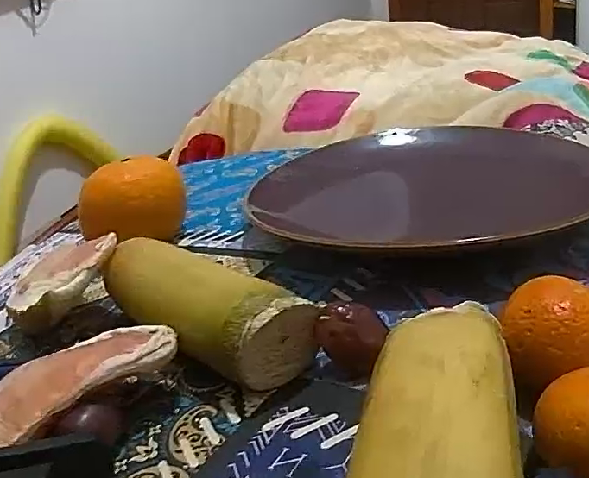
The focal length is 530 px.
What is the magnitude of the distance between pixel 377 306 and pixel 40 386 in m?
0.123

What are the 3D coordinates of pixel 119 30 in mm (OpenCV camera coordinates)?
(-535, -620, 1434)

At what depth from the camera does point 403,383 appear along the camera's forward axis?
0.111m

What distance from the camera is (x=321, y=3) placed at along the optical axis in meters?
2.319

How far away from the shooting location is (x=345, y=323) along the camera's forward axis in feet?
0.517

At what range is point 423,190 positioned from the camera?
0.278 metres

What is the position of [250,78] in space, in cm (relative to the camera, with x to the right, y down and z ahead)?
(-7.8, -25.7, 83.0)

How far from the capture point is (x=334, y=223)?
255 millimetres

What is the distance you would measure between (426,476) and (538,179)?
0.222m

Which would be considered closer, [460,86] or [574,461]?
[574,461]

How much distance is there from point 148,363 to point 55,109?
134.2cm

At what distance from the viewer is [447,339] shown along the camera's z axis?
0.121 metres

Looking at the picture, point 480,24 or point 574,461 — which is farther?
point 480,24

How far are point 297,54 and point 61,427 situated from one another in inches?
30.34

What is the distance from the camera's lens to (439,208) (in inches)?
9.88

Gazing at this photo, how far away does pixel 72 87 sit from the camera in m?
1.331

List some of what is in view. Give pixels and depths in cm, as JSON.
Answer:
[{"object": "small dark fruit", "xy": [353, 330], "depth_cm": 15.6}]

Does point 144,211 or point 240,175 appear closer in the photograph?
point 144,211
